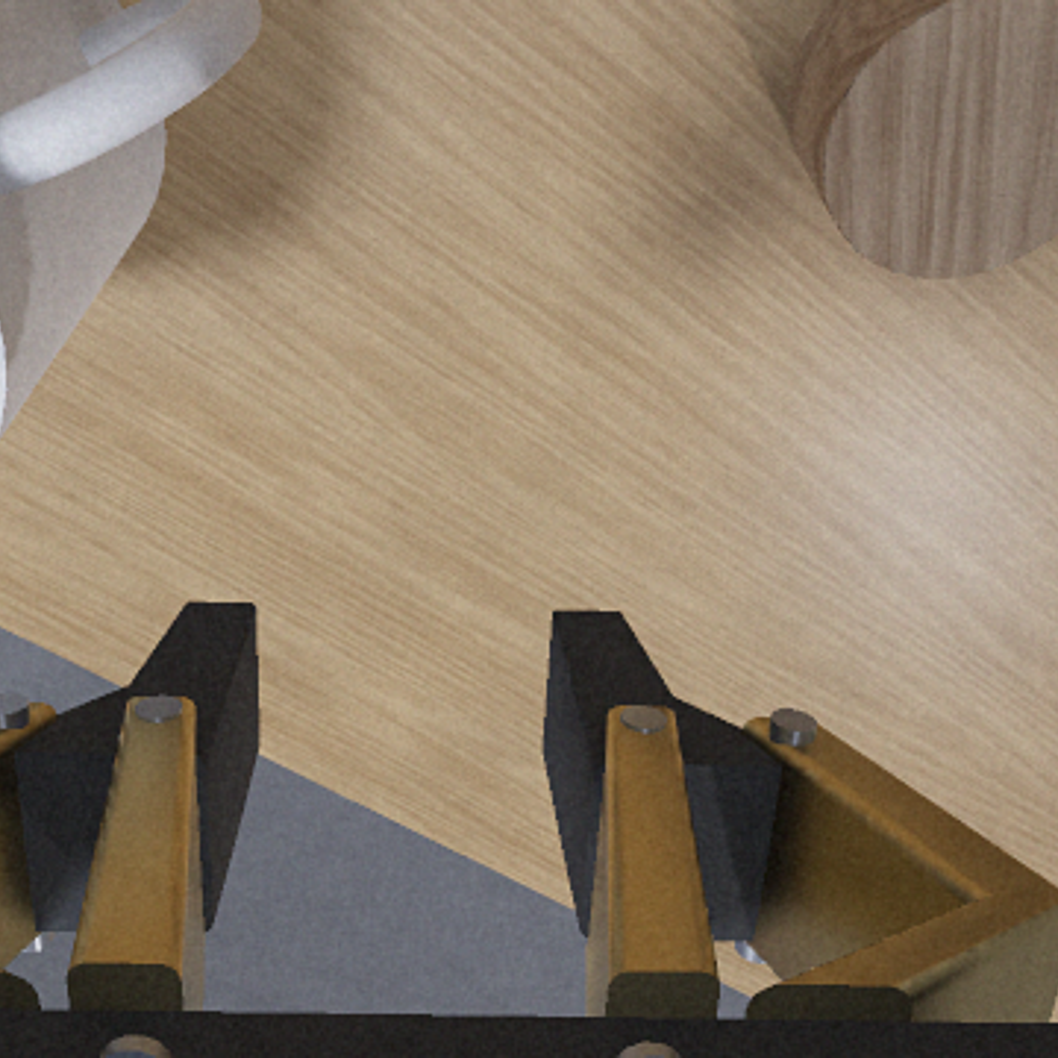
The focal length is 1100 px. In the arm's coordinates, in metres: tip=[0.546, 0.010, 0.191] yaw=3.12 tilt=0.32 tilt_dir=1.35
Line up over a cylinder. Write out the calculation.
Cylinder: at (959, 124)
Spot straight below the gripper: (450, 279)
Offset right in the picture ≈ 0.082 m
Offset up in the picture ≈ 0.049 m
Picture right, in the arm's axes = (cos(yaw), sin(yaw)) = (cos(3.12), sin(3.12)) = (-1.000, 0.022)
Picture up, in the arm's axes = (-sin(yaw), cos(yaw)) = (-0.022, -1.000)
Move = offset right × picture right + offset up × picture up = 0.082 × (-1.000, 0.022) + 0.049 × (-0.022, -1.000) = (-0.083, -0.047) m
New position = tip + move = (0.546, 0.010) + (-0.083, -0.047) = (0.463, -0.037) m
Distance to move = √((-0.083)² + (-0.047)²) = 0.095 m
Lined up before the move (within 0.02 m)? 0.095 ≥ 0.02, so no
